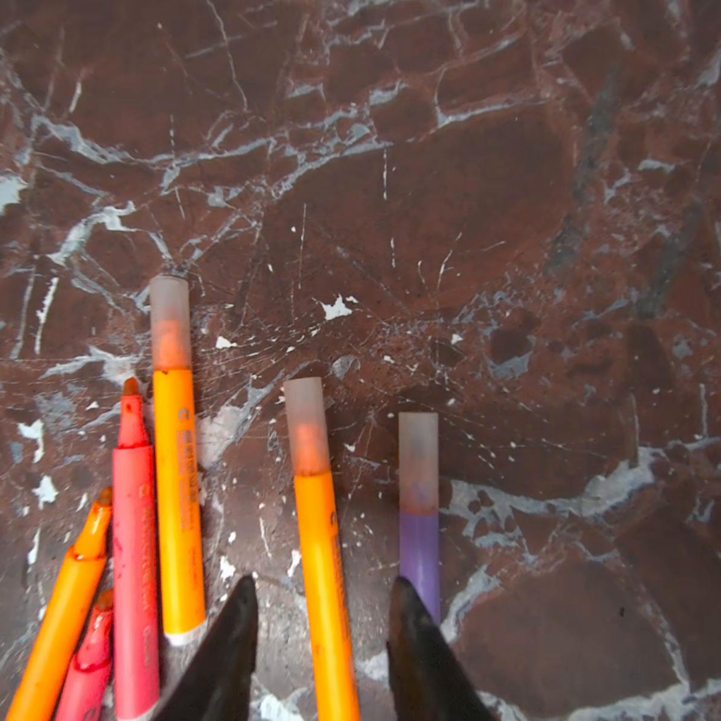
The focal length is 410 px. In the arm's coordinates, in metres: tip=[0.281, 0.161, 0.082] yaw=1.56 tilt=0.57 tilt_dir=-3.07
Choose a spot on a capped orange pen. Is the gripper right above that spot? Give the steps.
Capped orange pen: at (321, 562)
Going straight down, the gripper lands at: (322, 522)
Error right in the image ≈ 0.000 m
Error up in the image ≈ -0.014 m
Image right, in the arm's axes = (cos(yaw), sin(yaw)) = (cos(1.56), sin(1.56)) = (0.011, 1.000)
Image up, in the arm's axes = (-sin(yaw), cos(yaw)) = (-1.000, 0.011)
Move = error right * image right + error up * image up = 0.000 * (0.011, 1.000) + (-0.014) * (-1.000, 0.011) = (0.014, 0.000) m
Target = tip + move = (0.281, 0.161) + (0.014, 0.000) = (0.295, 0.161) m
Distance to move = sqrt(0.014^2 + 0.000^2) = 0.014 m
Lined up (within 0.02 m)? 0.014 < 0.02, so yes
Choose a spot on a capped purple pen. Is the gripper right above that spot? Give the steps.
Capped purple pen: at (419, 548)
Going straight down, the gripper lands at: (322, 522)
Error right in the image ≈ 0.036 m
Error up in the image ≈ -0.010 m
Image right, in the arm's axes = (cos(yaw), sin(yaw)) = (cos(1.56), sin(1.56)) = (0.011, 1.000)
Image up, in the arm's axes = (-sin(yaw), cos(yaw)) = (-1.000, 0.011)
Move = error right * image right + error up * image up = 0.036 * (0.011, 1.000) + (-0.010) * (-1.000, 0.011) = (0.010, 0.036) m
Target = tip + move = (0.281, 0.161) + (0.010, 0.036) = (0.291, 0.197) m
Distance to move = sqrt(0.010^2 + 0.036^2) = 0.037 m
Lined up (within 0.02 m)? 0.037 >= 0.02, so no
